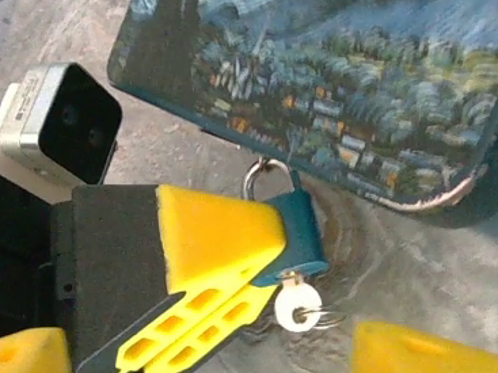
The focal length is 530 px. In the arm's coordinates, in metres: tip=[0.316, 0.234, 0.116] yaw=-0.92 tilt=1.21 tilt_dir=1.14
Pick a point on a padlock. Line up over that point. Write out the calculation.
Padlock: pixel (300, 232)
Going straight down, the gripper lands at: (301, 362)
Error right in the picture ≈ -0.022 m
Error up in the picture ≈ 0.042 m
Picture right, in the arm's axes = (cos(yaw), sin(yaw)) = (cos(-0.92), sin(-0.92)) = (0.606, -0.796)
Picture up, in the arm's axes = (-sin(yaw), cos(yaw)) = (0.796, 0.606)
Move = error right * picture right + error up * picture up = -0.022 * (0.606, -0.796) + 0.042 * (0.796, 0.606) = (0.020, 0.043) m
Goal = tip + move = (0.316, 0.234) + (0.020, 0.043) = (0.336, 0.277) m
Length of the move = sqrt(0.020^2 + 0.043^2) = 0.047 m
Lined up to begin with (within 0.02 m)? 0.047 >= 0.02, so no
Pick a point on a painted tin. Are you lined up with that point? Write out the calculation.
Painted tin: pixel (379, 2)
Going straight down, the gripper lands at: (301, 362)
Error right in the picture ≈ 0.035 m
Error up in the picture ≈ 0.070 m
Picture right, in the arm's axes = (cos(yaw), sin(yaw)) = (cos(-0.92), sin(-0.92)) = (0.606, -0.796)
Picture up, in the arm's axes = (-sin(yaw), cos(yaw)) = (0.796, 0.606)
Move = error right * picture right + error up * picture up = 0.035 * (0.606, -0.796) + 0.070 * (0.796, 0.606) = (0.077, 0.015) m
Goal = tip + move = (0.316, 0.234) + (0.077, 0.015) = (0.393, 0.249) m
Length of the move = sqrt(0.077^2 + 0.015^2) = 0.078 m
Lined up (within 0.02 m)? 0.078 >= 0.02, so no
